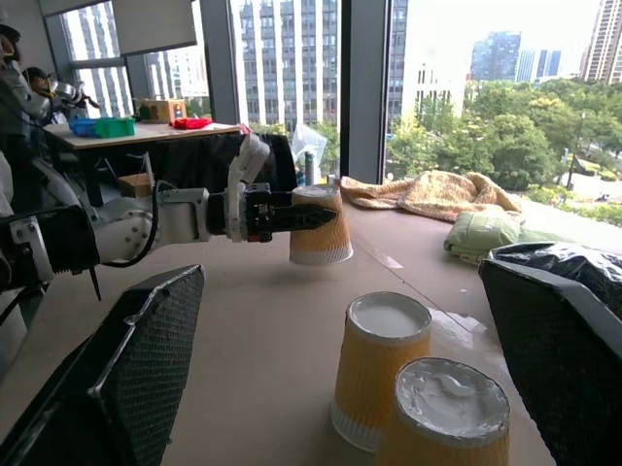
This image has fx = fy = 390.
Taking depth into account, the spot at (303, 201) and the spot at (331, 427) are 10.1 inches apart.
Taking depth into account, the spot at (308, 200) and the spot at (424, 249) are 7.7 inches apart.
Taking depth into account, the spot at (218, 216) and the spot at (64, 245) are 6.1 inches apart.
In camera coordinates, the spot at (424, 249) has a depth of 21.3 inches.
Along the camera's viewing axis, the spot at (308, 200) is 17.8 inches out.
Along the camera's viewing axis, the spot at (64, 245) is 14.5 inches out.
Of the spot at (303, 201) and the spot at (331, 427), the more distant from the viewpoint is the spot at (303, 201).
